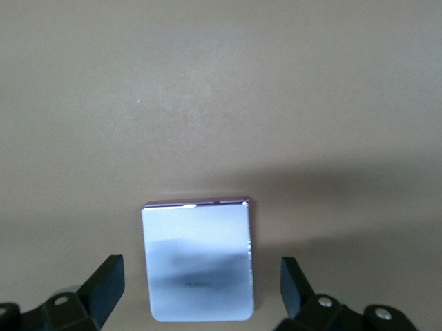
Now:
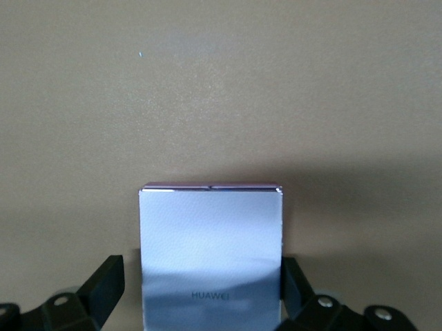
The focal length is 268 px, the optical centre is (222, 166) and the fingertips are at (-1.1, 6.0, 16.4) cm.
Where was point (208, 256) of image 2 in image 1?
[195, 255]
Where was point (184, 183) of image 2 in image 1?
[175, 201]
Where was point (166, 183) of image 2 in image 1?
[162, 202]
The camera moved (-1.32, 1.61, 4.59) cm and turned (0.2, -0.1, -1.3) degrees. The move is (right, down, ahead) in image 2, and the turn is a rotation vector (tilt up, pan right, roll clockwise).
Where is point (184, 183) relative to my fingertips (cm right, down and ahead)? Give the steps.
Match in image 1: (175, 201)
Lens distortion: small
Without the rotation = (175, 201) rotated by (-0.2, 0.1, 1.3) degrees = (175, 201)
Disparity in y = 201 - 183 = 18 px
Pixels from centre = 201 - 166 = 35 px
Depth = (focal length × move down - pixels from centre × move ahead) / disparity = (268 × 1.61 - 35 × 4.59) / 18 = (431.48 - 160.65) / 18 = 270.83 / 18 = 15.0 cm
Right of the camera = (x - centre x) × depth / focal length = (184 - 222) × 15.0 / 268 = -2.1 cm
Down from the camera = (y - centre y) × depth / focal length = (183 - 166) × 15.0 / 268 = 1.0 cm
Offset = (right, down, depth) - fingertips = (-2.1, 1.0, 15.0) - (-1.1, 6.0, 16.4) = (-1.0, -5.0, -1.4) cm
Is that point where the fingertips would close? no
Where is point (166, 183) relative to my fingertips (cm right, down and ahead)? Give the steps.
Match in image 1: (162, 202)
Lens distortion: small
Without the rotation = (162, 202) rotated by (-0.2, 0.1, 1.3) degrees = (162, 202)
Disparity in y = 202 - 183 = 19 px
Pixels from centre = 202 - 166 = 36 px
Depth = (focal length × move down - pixels from centre × move ahead) / disparity = (268 × 1.61 - 36 × 4.59) / 19 = (431.48 - 165.24) / 19 = 266.24 / 19 = 14.0 cm
Right of the camera = (x - centre x) × depth / focal length = (166 - 222) × 14.0 / 268 = -2.9 cm
Down from the camera = (y - centre y) × depth / focal length = (183 - 166) × 14.0 / 268 = 0.9 cm
Offset = (right, down, depth) - fingertips = (-2.9, 0.9, 14.0) - (-1.1, 6.0, 16.4) = (-1.8, -5.1, -2.4) cm
Is that point where the fingertips would close? no
